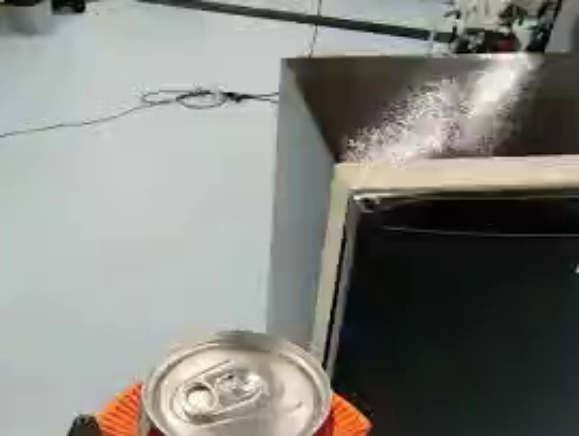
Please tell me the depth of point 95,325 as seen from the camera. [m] 1.34
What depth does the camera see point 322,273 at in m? 0.52
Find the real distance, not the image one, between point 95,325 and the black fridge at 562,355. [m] 1.15
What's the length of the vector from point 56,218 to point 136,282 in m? 0.52
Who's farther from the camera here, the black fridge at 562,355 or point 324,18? point 324,18
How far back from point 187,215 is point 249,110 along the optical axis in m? 0.99
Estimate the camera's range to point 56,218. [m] 1.82
